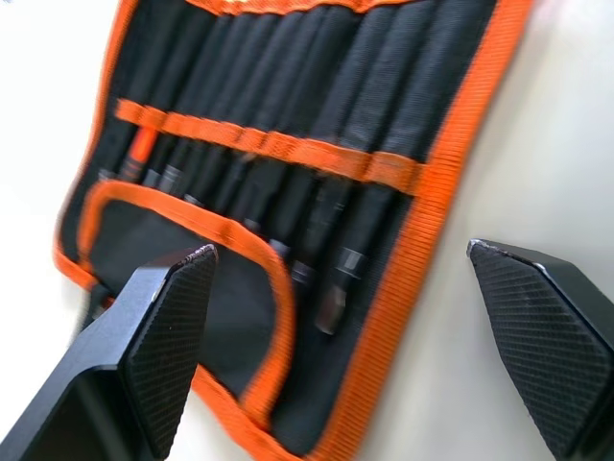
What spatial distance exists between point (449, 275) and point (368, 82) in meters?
0.064

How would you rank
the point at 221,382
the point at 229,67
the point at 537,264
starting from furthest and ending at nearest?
the point at 229,67
the point at 221,382
the point at 537,264

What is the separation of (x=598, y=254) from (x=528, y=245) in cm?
1.5

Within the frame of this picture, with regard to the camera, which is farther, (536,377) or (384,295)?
(384,295)

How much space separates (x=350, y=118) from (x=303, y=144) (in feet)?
0.057

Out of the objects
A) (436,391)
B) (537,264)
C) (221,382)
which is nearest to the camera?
(537,264)

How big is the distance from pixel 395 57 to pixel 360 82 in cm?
1.3

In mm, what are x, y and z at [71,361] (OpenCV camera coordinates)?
(-37, 21, 57)

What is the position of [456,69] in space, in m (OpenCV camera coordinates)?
(0.043, -0.045, 0.107)

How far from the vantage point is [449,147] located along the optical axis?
105 millimetres

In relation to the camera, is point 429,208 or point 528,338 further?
point 429,208

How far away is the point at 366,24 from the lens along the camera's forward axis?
0.125 meters

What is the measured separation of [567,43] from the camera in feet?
0.319

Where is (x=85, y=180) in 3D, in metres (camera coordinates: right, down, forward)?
(-0.124, -0.027, 0.208)

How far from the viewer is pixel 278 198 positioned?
0.422 feet

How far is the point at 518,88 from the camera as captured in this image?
0.330 feet

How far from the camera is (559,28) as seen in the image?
0.323 ft

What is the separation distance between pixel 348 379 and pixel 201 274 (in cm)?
5.1

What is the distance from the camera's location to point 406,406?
0.099 meters

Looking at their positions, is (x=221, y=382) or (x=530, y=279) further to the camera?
(x=221, y=382)

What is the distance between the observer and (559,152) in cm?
9.5

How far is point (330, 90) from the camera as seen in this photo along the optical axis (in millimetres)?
126

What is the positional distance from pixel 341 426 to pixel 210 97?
13.8 cm
